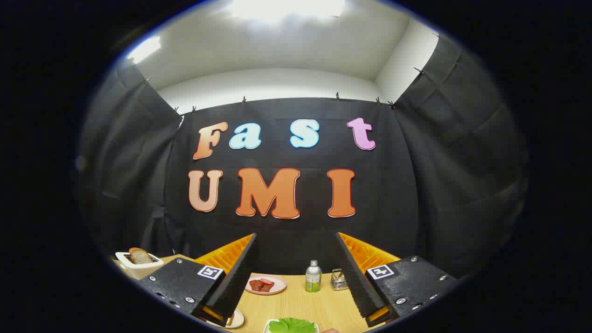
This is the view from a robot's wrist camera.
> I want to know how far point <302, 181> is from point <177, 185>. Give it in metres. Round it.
0.99 m.
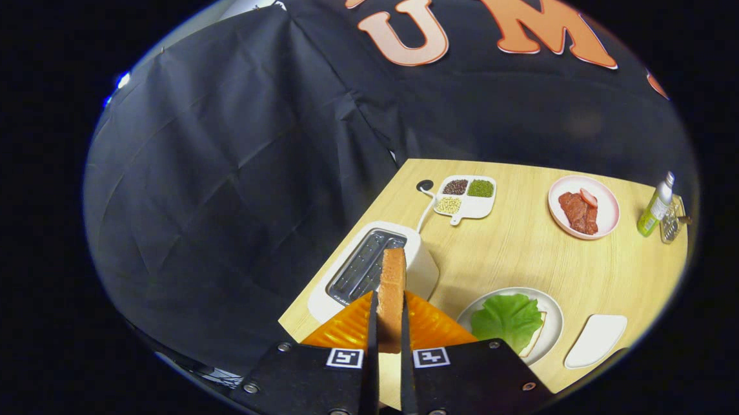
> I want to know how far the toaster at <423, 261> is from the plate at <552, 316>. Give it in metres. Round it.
0.26 m.
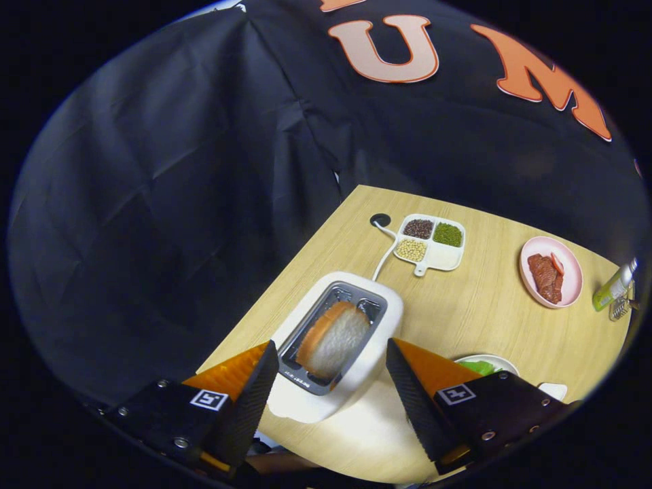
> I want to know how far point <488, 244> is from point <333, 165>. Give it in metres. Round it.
0.73 m.
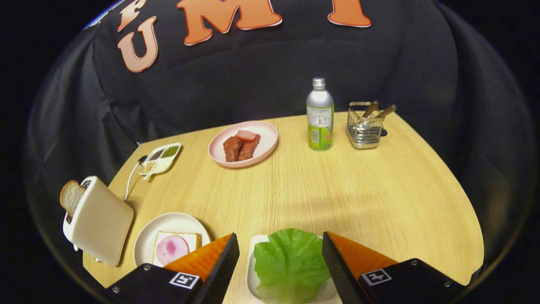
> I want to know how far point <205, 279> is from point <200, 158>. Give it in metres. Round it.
0.48 m.
